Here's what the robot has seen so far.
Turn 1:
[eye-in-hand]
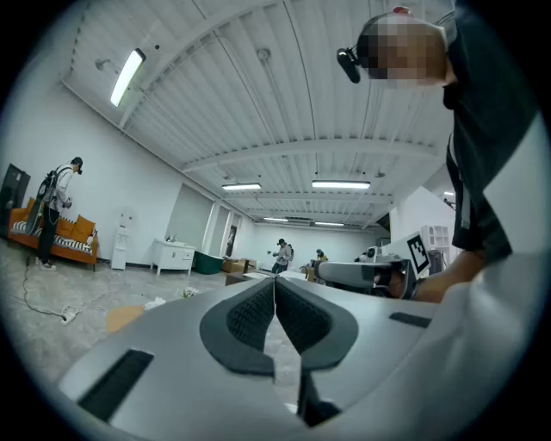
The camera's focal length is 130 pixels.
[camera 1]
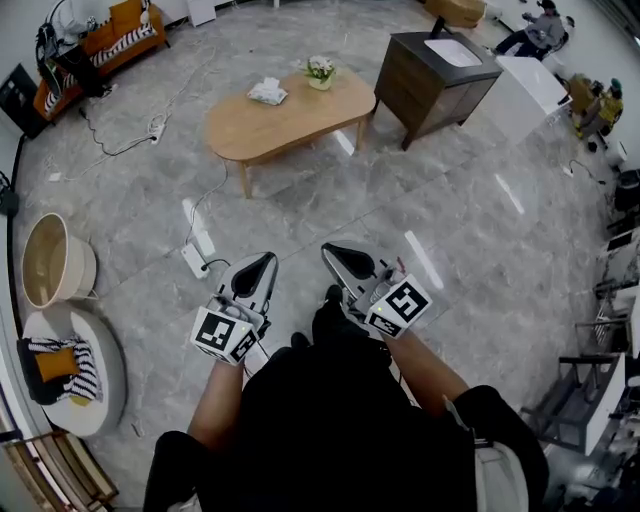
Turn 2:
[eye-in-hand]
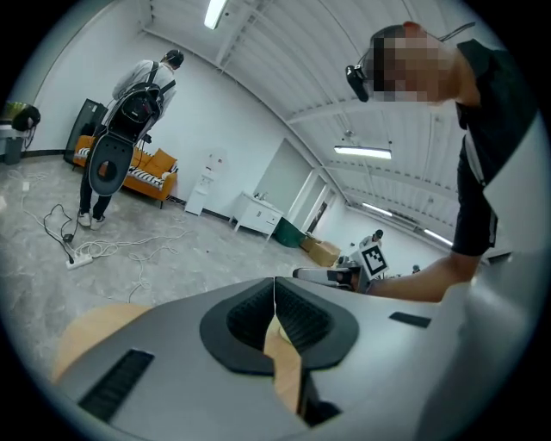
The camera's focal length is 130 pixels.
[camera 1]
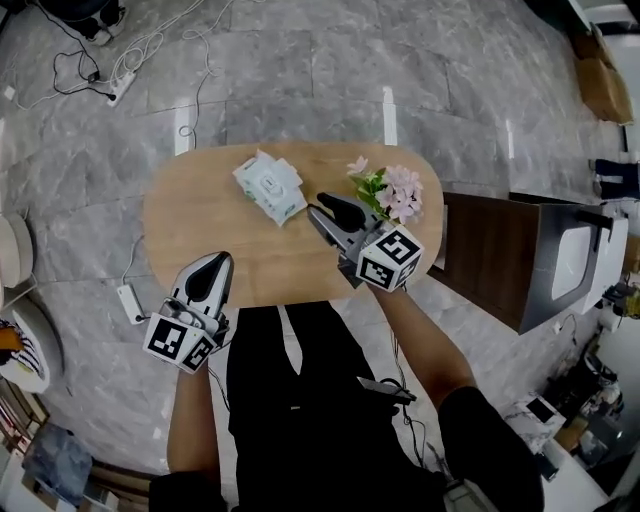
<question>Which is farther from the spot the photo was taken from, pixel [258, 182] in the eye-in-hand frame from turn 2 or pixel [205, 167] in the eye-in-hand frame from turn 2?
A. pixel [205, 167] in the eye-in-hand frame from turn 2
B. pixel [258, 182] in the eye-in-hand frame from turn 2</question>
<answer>B.</answer>
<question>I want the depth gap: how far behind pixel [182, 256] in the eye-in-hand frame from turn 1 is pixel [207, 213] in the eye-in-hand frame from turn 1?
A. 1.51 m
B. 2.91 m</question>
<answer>A.</answer>
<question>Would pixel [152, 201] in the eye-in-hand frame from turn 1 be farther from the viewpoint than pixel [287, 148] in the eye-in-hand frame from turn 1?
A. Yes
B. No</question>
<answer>A.</answer>
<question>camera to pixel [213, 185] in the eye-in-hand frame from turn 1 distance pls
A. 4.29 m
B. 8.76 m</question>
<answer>A.</answer>
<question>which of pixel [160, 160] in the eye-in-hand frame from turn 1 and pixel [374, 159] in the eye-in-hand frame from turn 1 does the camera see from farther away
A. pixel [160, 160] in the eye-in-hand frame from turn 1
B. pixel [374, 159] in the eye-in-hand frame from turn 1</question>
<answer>A.</answer>
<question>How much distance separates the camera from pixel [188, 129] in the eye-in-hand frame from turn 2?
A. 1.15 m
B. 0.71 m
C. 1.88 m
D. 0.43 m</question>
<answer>C.</answer>
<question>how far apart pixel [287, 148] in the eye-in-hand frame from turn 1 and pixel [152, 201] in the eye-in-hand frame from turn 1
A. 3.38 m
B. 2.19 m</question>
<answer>A.</answer>
